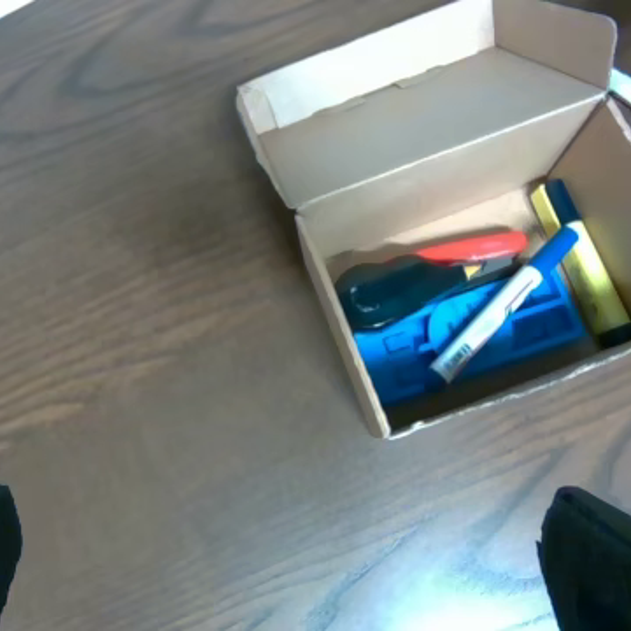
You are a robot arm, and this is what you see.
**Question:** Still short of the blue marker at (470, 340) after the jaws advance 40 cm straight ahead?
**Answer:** No

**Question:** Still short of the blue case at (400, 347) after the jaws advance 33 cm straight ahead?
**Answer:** No

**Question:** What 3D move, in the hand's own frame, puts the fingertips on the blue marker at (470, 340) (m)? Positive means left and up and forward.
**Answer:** -0.123, -0.099, 0.244

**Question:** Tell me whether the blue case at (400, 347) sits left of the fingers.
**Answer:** No

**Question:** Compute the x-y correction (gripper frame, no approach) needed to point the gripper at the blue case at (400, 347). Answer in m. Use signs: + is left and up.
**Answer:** -0.085, -0.115

